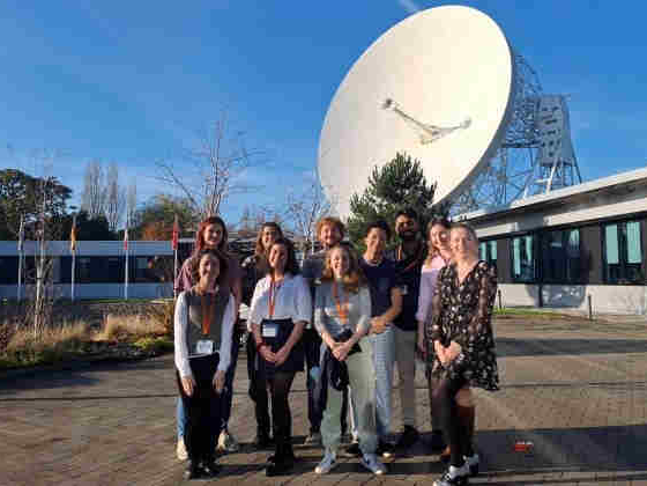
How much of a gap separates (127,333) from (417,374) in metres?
6.62

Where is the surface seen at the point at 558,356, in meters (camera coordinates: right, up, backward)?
(4.05, -1.96, -8.49)

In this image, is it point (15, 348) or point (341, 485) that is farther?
point (15, 348)

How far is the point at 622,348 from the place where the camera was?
9.31 metres

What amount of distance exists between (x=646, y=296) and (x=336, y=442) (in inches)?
669

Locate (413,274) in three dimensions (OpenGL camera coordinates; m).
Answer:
(0.80, -0.28, -4.46)

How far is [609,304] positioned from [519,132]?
1245cm

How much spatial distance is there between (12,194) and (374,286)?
4698cm

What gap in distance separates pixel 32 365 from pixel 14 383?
2.83ft

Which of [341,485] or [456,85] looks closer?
[341,485]

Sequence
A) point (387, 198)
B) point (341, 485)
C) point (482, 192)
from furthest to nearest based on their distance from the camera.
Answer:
point (482, 192)
point (387, 198)
point (341, 485)

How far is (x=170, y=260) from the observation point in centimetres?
2998

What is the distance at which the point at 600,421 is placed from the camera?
183 inches

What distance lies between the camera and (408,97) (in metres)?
21.1

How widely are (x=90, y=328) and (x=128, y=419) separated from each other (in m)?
7.93

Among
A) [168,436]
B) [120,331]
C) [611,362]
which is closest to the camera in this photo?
[168,436]

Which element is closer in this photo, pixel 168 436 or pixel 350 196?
pixel 168 436

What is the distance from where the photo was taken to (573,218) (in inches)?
788

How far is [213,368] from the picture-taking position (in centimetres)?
365

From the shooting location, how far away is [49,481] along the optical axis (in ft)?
11.6

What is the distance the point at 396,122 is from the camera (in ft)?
70.4

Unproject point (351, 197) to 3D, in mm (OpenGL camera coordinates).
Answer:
(1174, 1871, -20593)

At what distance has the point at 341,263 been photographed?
12.4 ft
